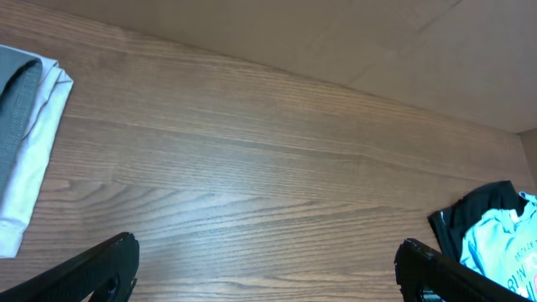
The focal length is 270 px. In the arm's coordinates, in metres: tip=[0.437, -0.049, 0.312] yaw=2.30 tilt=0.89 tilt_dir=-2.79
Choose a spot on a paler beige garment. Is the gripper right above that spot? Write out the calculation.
Paler beige garment: pixel (33, 155)
Spot straight below the gripper: (172, 249)
Offset right in the picture ≈ -0.175 m
Offset up in the picture ≈ 0.104 m
Picture right, in the arm's axes = (cos(yaw), sin(yaw)) = (cos(2.30), sin(2.30)) = (-0.666, 0.746)
Picture up, in the arm's axes = (-sin(yaw), cos(yaw)) = (-0.746, -0.666)
Move = offset right · picture right + offset up · picture up = -0.175 · (-0.666, 0.746) + 0.104 · (-0.746, -0.666) = (0.039, -0.200) m
Goal = tip + move = (0.437, -0.049) + (0.039, -0.200) = (0.476, -0.249) m
Length of the move = √(0.039² + (-0.200)²) = 0.204 m
Lined up (within 0.02 m)? 0.204 ≥ 0.02, so no
